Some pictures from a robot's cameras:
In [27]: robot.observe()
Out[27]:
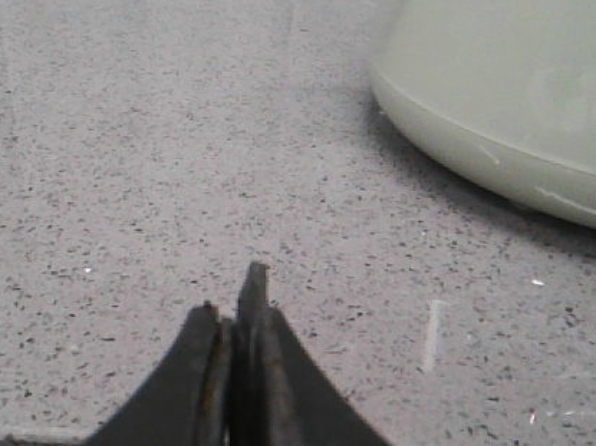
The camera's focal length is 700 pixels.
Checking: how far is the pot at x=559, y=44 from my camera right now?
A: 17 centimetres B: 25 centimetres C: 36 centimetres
B
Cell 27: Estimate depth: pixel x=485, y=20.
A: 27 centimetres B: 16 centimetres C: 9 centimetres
A
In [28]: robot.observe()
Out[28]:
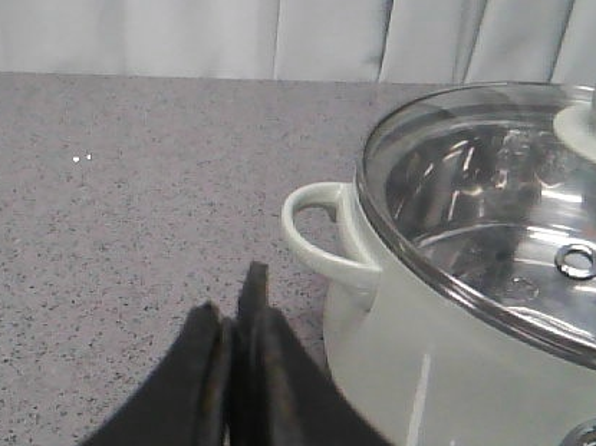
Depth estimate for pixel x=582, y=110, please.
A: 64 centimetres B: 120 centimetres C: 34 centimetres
C
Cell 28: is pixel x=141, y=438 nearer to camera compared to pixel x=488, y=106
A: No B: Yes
B
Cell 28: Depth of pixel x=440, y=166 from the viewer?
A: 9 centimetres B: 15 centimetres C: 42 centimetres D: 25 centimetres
C
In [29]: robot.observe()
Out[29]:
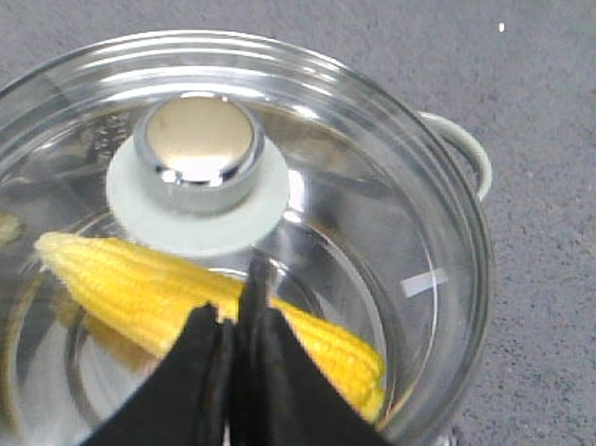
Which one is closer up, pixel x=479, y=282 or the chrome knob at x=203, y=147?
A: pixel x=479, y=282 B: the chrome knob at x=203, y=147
B
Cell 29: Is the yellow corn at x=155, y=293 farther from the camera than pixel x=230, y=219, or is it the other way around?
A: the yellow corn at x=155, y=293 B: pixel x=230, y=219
A
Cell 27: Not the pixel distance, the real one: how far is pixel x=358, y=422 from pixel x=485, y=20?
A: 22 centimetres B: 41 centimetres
A
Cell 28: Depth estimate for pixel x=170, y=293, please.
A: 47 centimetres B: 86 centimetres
A
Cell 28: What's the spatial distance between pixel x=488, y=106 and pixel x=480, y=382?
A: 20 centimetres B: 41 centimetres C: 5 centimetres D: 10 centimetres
A
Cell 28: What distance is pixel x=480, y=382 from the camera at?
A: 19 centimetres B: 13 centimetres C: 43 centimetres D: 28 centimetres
D
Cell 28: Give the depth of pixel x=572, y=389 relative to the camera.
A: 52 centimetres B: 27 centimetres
B
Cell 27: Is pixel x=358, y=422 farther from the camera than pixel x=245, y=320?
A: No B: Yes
A
